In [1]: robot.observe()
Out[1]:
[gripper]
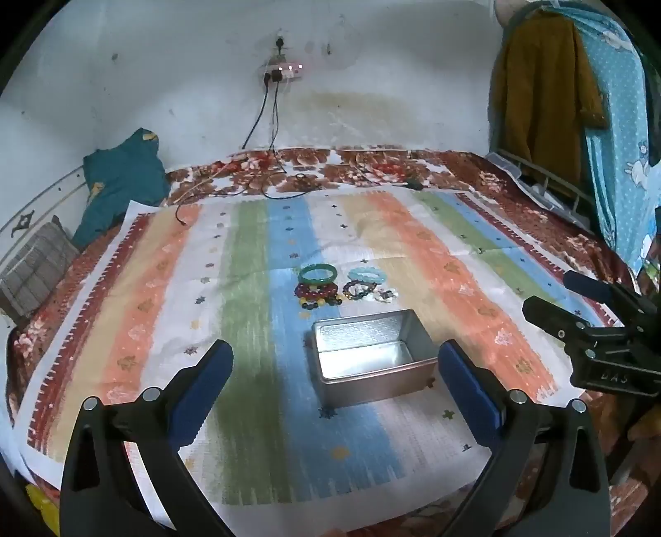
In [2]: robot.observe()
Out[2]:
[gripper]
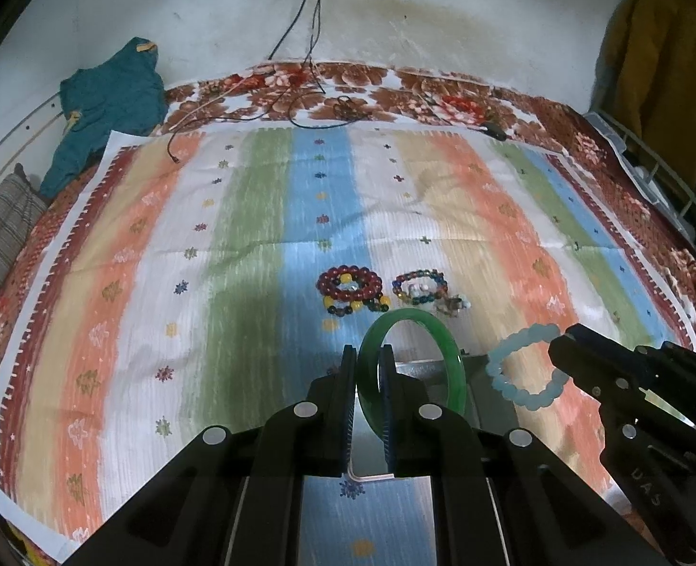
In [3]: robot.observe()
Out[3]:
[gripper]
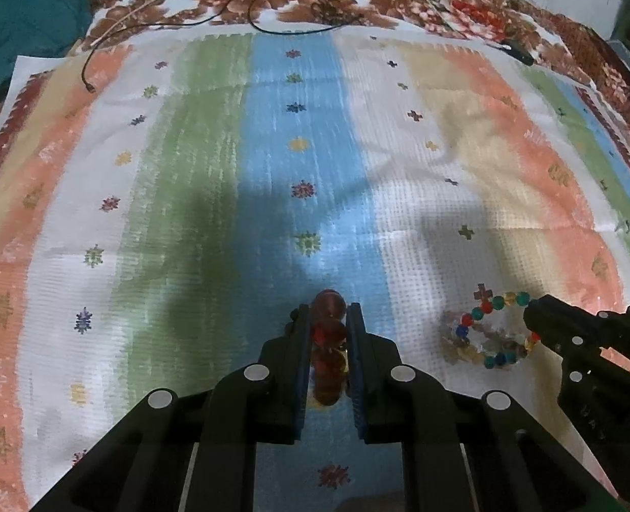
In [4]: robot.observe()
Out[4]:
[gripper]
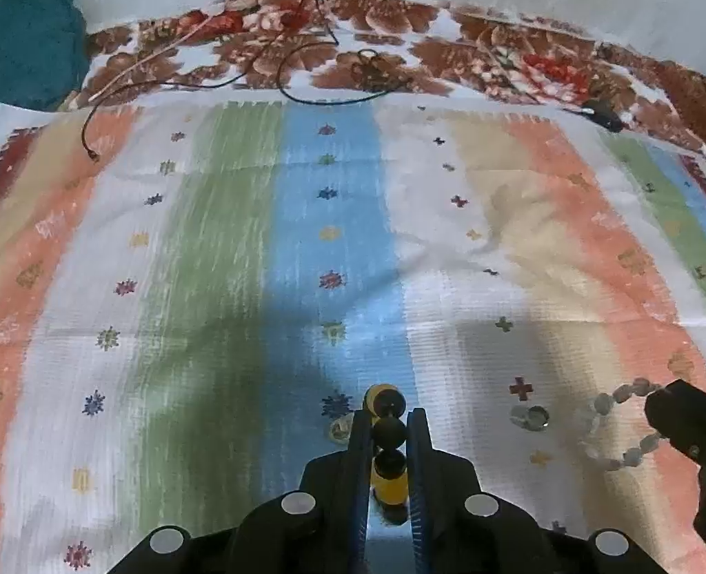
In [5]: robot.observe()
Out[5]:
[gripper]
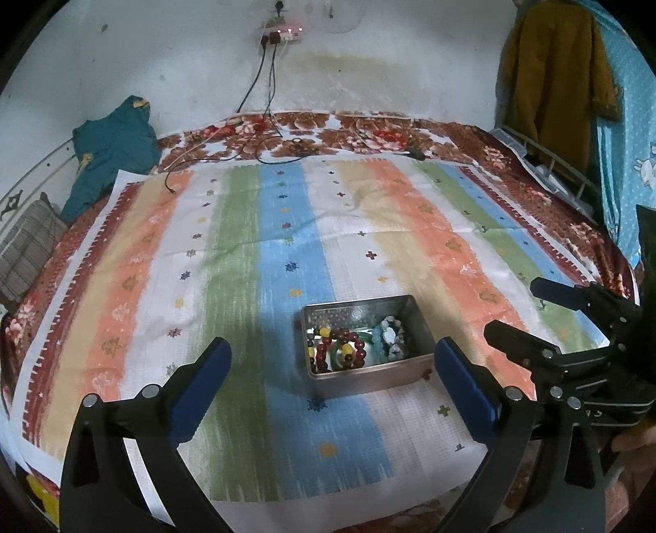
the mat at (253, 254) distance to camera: 433 millimeters
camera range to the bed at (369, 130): 895 millimeters
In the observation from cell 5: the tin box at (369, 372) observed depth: 235 millimeters
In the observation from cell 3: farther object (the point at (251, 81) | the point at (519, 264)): The point at (251, 81)
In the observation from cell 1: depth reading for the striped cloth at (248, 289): 452 millimeters
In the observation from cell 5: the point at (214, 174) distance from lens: 649 millimeters
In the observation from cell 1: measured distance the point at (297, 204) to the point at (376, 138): 630 millimeters
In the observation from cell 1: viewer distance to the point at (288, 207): 734 millimeters
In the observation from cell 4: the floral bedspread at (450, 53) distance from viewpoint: 687 millimeters
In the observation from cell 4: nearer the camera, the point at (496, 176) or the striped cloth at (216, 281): The striped cloth at (216, 281)
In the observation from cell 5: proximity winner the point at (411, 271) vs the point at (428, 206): The point at (411, 271)
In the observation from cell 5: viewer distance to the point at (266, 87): 810 millimeters
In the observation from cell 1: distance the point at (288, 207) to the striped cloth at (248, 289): 363 millimeters
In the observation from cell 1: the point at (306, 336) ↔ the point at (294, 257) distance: 211 millimeters
